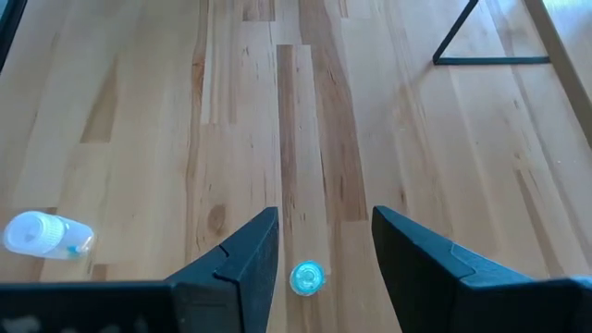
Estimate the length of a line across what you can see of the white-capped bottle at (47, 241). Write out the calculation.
Physical size ≈ 3.5 cm
Endpoints: (45, 257), (52, 214)
Size in the image = sqrt((52 - 45)^2 + (257 - 214)^2) = 44 px
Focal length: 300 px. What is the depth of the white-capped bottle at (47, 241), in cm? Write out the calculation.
Depth = focal length * physical size / size in the image = 300 * 3.5 / 44 = 23.9 cm
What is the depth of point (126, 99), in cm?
34.2
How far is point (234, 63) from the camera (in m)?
0.371
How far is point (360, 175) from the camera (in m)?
0.329
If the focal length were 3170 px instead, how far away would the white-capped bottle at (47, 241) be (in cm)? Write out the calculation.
Depth = focal length * physical size / size in the image = 3170 * 3.5 / 44 = 252.2 cm
